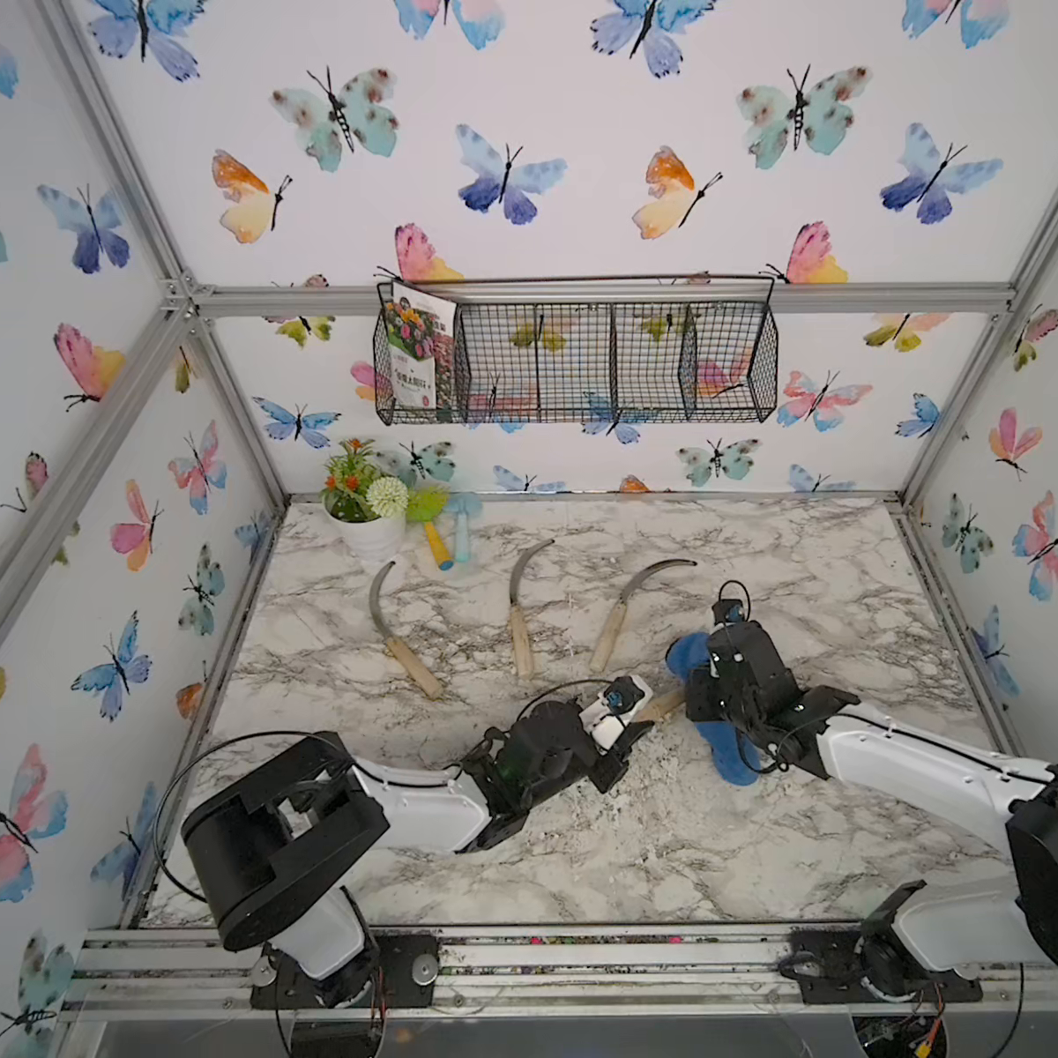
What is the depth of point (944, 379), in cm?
106.7
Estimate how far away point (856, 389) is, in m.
1.102
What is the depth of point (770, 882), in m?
0.820
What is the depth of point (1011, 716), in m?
1.002
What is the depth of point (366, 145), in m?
0.823
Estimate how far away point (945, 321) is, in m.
1.004
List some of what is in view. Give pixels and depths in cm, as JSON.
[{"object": "green yellow toy brush", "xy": [426, 507], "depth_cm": 119.7}, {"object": "black wire basket", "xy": [707, 345], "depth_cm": 98.6}, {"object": "colourful booklet in basket", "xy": [419, 326], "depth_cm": 89.1}, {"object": "potted artificial plant", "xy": [365, 503], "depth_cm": 102.3}]
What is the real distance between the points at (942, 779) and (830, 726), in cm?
10.6
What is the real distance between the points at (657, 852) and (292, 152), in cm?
98.7
